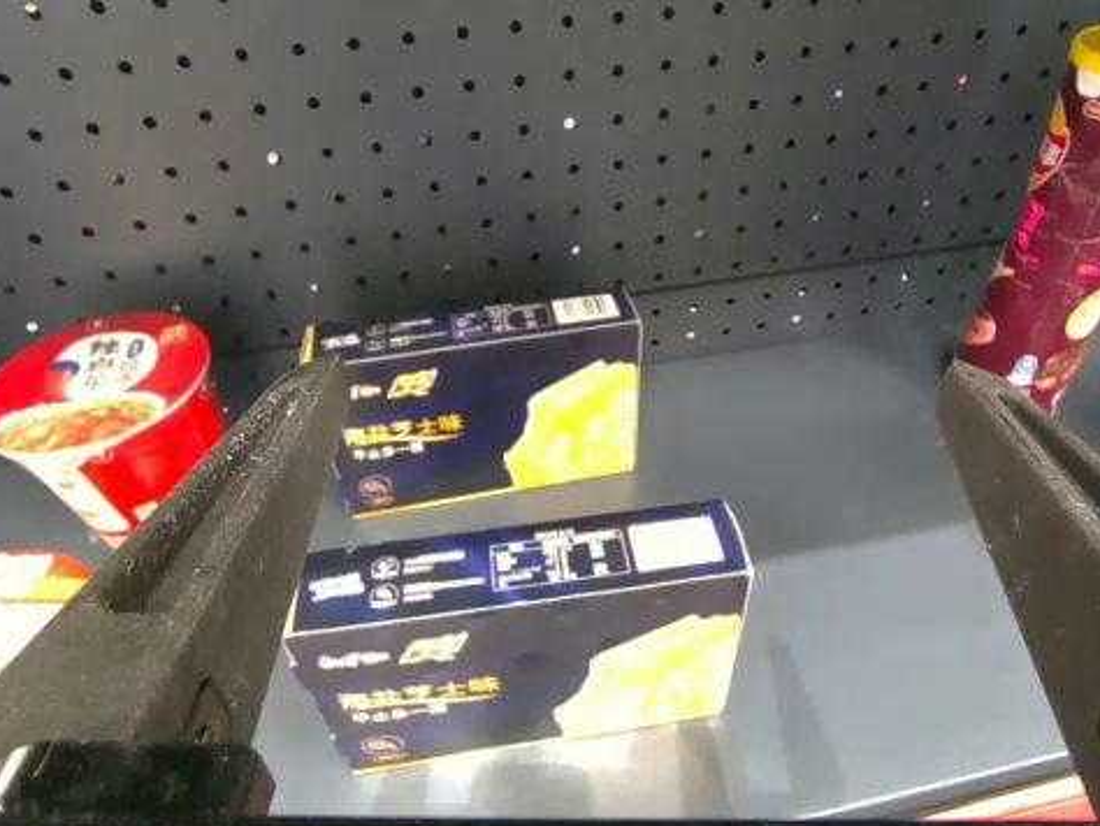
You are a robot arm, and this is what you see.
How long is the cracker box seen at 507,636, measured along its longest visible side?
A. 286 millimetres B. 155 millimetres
B
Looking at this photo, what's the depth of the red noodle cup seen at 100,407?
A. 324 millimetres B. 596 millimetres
A
